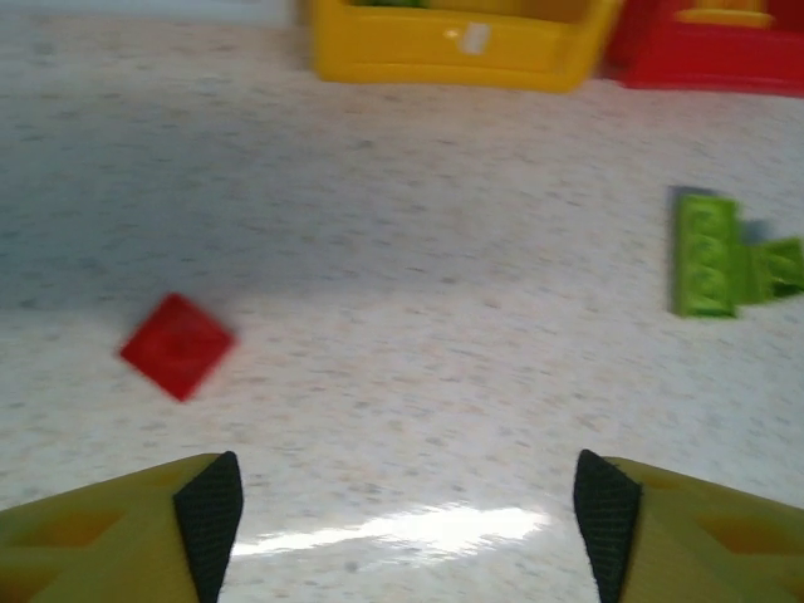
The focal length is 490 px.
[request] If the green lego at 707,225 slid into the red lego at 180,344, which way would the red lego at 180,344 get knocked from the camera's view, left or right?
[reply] Left
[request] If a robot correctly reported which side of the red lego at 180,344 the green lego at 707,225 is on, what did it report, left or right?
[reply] Right
